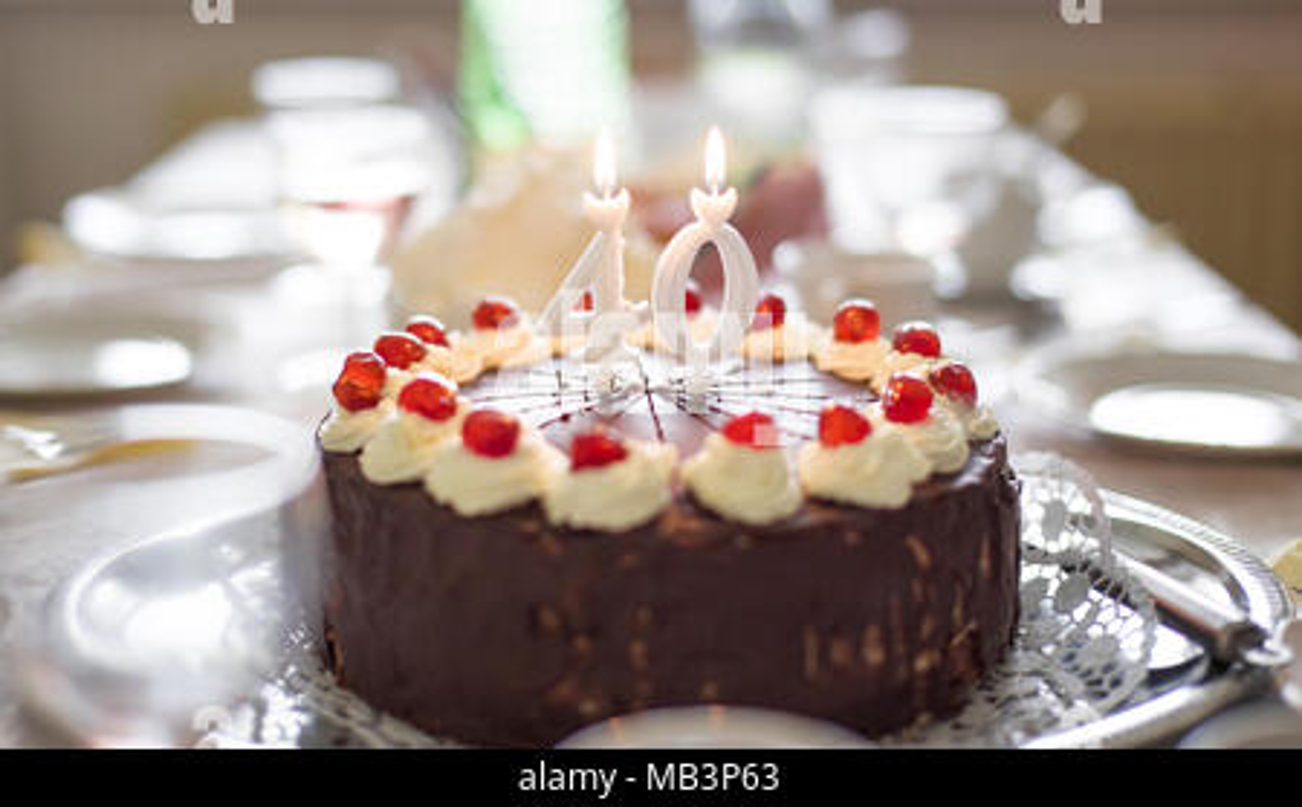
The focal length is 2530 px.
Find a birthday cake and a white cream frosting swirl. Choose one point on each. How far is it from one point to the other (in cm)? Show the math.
Birthday cake: at (661, 513), depth ~ 84.0 cm
White cream frosting swirl: at (614, 490), depth ~ 83.5 cm
Gap across the image ~ 1.7 cm
Depth gap = 84.0 - 83.5 = 0.5 cm
Total distance = sqrt(gap across the image**2 + depth gap**2) = sqrt(1.7**2 + 0.5**2) = 1.8 cm
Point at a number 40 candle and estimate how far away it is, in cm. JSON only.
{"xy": [681, 273], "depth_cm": 95.2}
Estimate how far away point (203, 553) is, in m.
0.993
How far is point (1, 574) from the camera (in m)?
0.999
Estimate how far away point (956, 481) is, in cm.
88.7
